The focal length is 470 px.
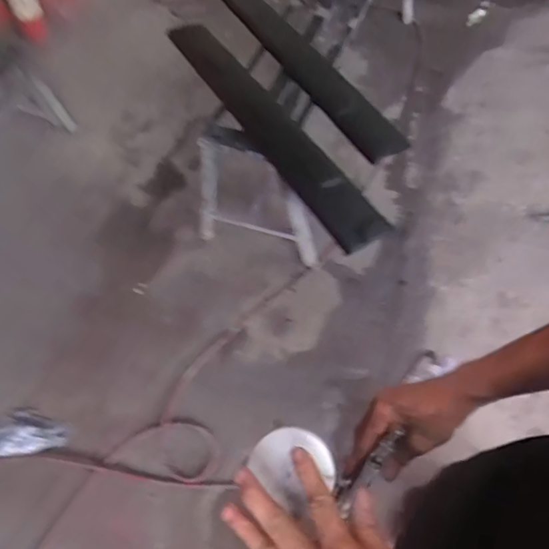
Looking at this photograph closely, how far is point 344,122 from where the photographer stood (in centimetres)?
128.5

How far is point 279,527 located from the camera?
368 millimetres

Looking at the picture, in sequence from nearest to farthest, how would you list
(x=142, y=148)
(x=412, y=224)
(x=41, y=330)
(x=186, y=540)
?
(x=186, y=540) → (x=41, y=330) → (x=412, y=224) → (x=142, y=148)

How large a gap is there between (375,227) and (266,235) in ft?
1.867

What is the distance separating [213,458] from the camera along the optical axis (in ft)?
4.169

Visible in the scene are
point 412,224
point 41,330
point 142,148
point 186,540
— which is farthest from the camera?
point 142,148

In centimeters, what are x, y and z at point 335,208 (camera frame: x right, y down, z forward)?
(14.9, -16.2, 114.9)

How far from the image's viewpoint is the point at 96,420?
1.389 meters

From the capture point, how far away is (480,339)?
4.674 feet

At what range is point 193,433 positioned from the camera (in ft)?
4.232

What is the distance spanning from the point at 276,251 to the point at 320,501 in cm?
134.6

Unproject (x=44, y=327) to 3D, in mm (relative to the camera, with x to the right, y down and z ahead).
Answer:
(-730, 168, 1498)

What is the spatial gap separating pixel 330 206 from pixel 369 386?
23.38 inches

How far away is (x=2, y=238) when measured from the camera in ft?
4.999

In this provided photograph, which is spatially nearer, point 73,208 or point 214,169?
point 214,169

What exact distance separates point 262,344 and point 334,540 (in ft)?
3.842

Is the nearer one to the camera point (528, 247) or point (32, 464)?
point (32, 464)

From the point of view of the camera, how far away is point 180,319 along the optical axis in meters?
1.548

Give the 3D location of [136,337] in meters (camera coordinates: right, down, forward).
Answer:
(-0.436, 0.199, 1.491)

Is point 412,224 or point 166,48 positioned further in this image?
point 166,48

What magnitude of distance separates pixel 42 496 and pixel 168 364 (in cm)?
49.0

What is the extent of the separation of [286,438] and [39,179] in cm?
165.6

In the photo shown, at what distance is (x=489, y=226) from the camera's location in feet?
5.513
